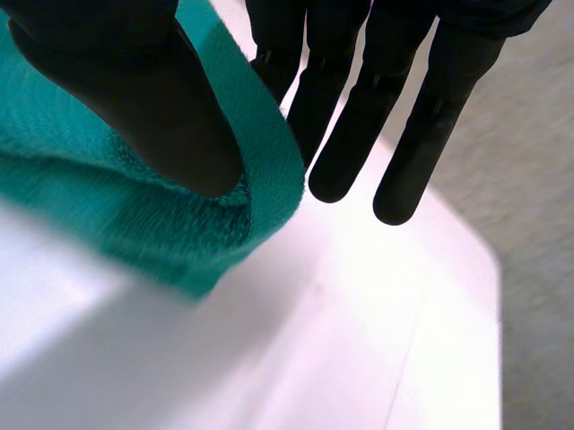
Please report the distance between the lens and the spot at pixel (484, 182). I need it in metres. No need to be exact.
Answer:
Approximately 0.57 metres
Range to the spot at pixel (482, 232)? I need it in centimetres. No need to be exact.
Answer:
Approximately 60 centimetres
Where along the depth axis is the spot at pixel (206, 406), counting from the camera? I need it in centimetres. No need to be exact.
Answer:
Approximately 23 centimetres
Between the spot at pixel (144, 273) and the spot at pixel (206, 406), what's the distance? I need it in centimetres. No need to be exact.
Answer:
Approximately 10 centimetres
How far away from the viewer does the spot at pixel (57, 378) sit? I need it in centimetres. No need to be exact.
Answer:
Approximately 19 centimetres
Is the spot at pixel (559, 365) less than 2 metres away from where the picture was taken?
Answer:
Yes
